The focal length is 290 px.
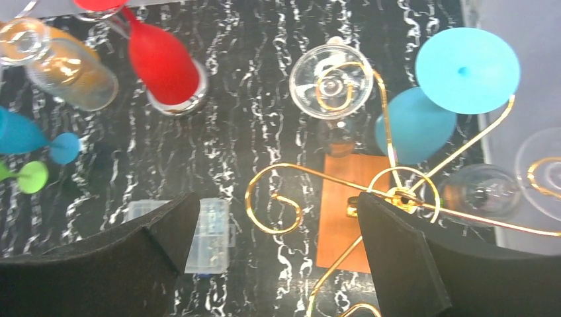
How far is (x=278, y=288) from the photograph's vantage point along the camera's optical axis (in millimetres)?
536

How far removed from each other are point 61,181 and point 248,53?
512mm

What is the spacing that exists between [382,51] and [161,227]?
1.990ft

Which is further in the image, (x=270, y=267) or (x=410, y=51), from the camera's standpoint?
(x=410, y=51)

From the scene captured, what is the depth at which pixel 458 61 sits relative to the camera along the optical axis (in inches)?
9.00

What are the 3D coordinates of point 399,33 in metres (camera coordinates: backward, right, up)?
(-0.595, 0.249, 0.268)

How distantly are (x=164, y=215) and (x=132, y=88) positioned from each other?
0.659 meters

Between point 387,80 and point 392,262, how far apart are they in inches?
21.52

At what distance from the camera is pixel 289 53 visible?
62.2 centimetres

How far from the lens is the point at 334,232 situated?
0.521m

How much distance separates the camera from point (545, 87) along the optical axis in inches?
16.37

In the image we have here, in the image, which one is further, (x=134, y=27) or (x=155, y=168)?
(x=155, y=168)

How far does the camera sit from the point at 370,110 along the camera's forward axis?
22.60 inches

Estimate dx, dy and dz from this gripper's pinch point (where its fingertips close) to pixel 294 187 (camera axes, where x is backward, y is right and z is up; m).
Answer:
(-0.418, 0.029, -0.032)

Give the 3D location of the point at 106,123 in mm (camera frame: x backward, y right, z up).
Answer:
(-655, -402, 87)

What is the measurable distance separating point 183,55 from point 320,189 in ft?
1.098

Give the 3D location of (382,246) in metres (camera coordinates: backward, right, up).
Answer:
(-0.112, 0.040, -0.033)

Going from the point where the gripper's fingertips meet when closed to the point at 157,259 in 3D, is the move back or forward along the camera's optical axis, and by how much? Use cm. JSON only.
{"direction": "back", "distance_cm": 4.9}

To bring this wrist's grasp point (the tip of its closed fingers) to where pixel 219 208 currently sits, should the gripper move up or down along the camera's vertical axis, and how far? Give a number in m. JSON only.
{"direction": "down", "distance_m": 0.069}

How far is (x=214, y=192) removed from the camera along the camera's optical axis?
1.931ft

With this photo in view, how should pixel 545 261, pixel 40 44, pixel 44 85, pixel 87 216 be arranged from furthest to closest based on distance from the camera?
pixel 87 216, pixel 44 85, pixel 40 44, pixel 545 261

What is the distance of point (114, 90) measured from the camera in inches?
15.58

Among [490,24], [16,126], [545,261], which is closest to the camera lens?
[545,261]

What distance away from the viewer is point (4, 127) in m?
0.491

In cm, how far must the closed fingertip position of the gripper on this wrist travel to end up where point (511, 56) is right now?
22.1

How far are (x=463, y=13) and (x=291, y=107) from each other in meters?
0.404

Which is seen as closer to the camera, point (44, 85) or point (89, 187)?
point (44, 85)
